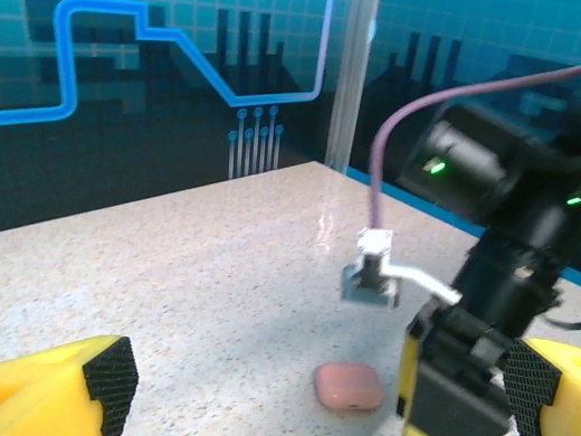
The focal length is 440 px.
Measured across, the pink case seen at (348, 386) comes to 4.0 cm.
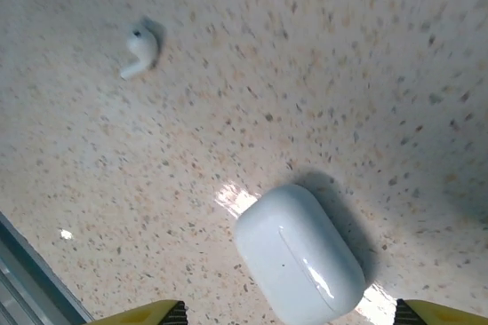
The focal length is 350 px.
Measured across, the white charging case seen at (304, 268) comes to 4.2 cm.
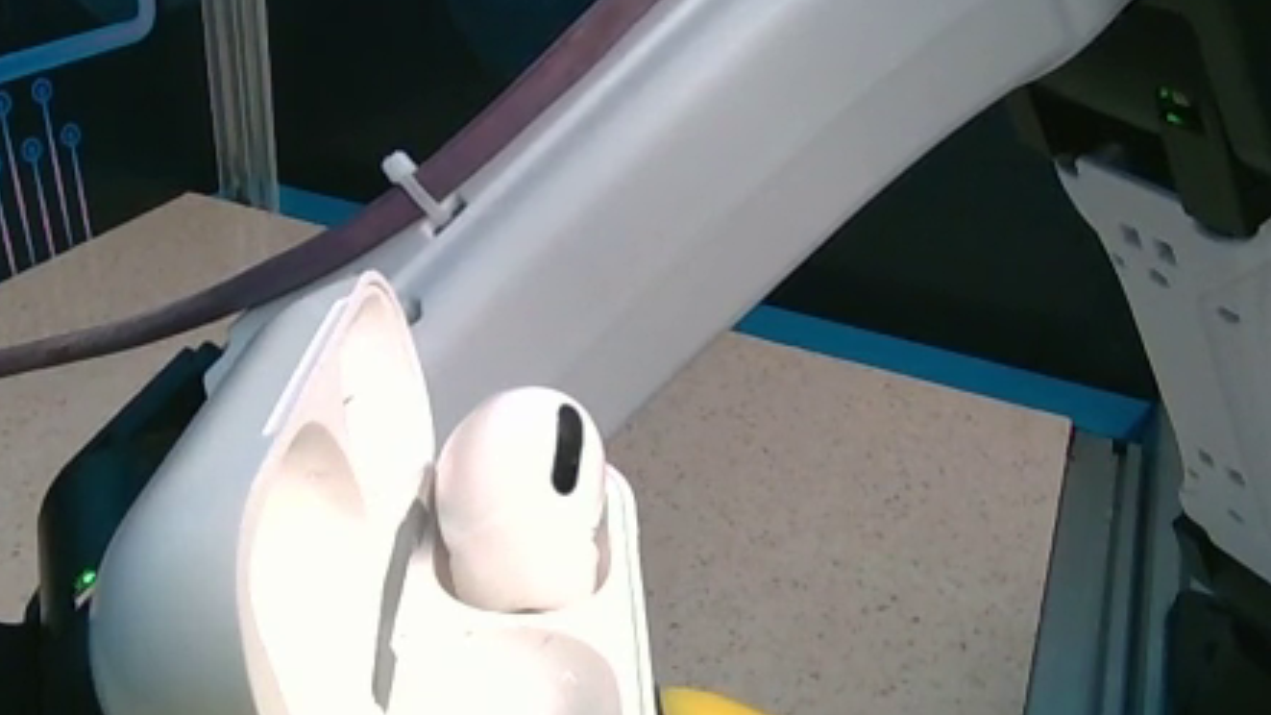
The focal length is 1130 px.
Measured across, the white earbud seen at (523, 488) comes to 1.4 cm.
